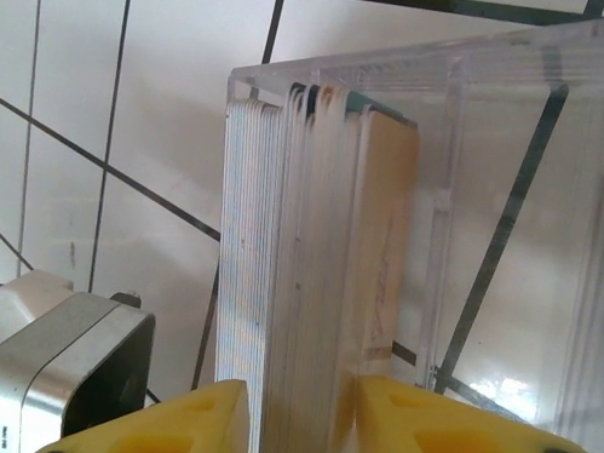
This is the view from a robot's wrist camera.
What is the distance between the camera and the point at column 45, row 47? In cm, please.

Approx. 28.7 cm.

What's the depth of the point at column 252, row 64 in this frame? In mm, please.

Approx. 180 mm.

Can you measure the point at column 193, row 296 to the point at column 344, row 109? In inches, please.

Approx. 6.2 in.

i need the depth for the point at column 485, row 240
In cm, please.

Approx. 13.2 cm.

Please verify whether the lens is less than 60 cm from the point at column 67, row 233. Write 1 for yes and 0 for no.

1

